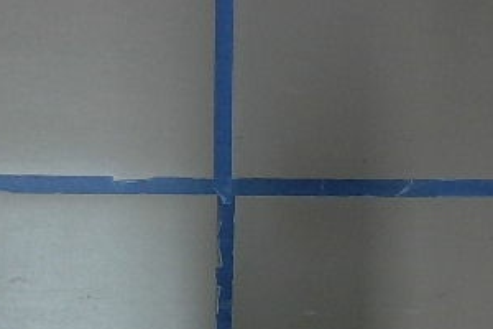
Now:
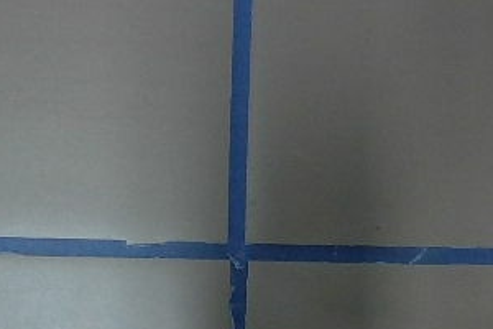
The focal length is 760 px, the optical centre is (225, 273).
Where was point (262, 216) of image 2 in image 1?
[248, 151]
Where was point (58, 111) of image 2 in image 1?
[41, 45]
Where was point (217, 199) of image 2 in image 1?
[203, 134]
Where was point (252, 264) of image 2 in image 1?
[239, 198]
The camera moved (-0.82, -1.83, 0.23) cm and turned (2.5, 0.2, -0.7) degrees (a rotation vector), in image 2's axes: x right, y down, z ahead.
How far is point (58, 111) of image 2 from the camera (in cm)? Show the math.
Match in image 1: (41, 45)
Lens distortion: small
Corrected for the turn = (41, 45) rotated by (-2.5, -0.2, 0.7) degrees = (43, 78)
Parallax in y = 78 - 111 = -33 px
Pixels from centre = 78 - 273 = -195 px
Depth = (focal length * move down - pixels from centre * move ahead) / parallax = (760 * (-1.83) - (-195) * 0.23) / (-33) = (-1390.8 - (-44.85)) / (-33) = -1345.95 / (-33) = 40.8 cm
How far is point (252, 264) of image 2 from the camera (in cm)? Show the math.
Match in image 1: (239, 198)
Lens distortion: small
Corrected for the turn = (239, 198) rotated by (-2.5, -0.2, 0.7) degrees = (237, 232)
Parallax in y = 232 - 264 = -32 px
Pixels from centre = 232 - 273 = -41 px
Depth = (focal length * move down - pixels from centre * move ahead) / parallax = (760 * (-1.83) - (-41) * 0.23) / (-32) = (-1390.8 - (-9.43)) / (-32) = -1381.37 / (-32) = 43.2 cm
